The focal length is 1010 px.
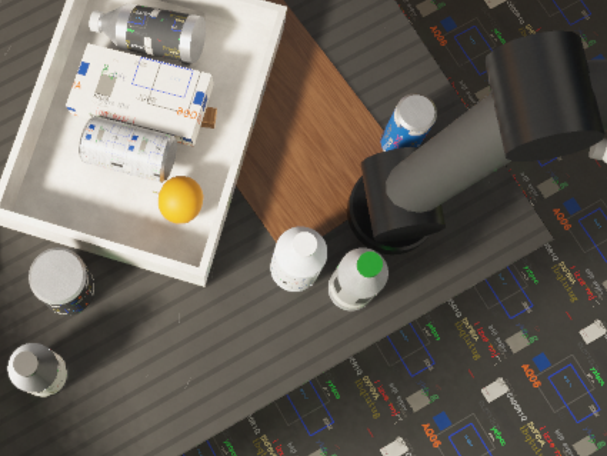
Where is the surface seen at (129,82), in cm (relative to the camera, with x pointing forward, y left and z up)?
(138.4, 24.2, 20.3)

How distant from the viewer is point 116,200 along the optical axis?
1.40 m

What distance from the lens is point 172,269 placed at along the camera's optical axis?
1.33 metres

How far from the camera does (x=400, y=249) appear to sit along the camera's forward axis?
1.39 meters

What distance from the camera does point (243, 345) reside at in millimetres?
1379

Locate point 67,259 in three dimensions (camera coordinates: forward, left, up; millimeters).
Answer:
(1273, 301, -41)

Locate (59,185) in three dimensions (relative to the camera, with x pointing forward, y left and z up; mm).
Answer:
(1400, 344, 60)

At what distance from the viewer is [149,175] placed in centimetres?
134.3

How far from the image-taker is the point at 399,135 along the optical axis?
4.464 feet

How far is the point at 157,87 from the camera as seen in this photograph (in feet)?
4.53

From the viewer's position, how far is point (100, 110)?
1375 millimetres

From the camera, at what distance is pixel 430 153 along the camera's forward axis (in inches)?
46.59
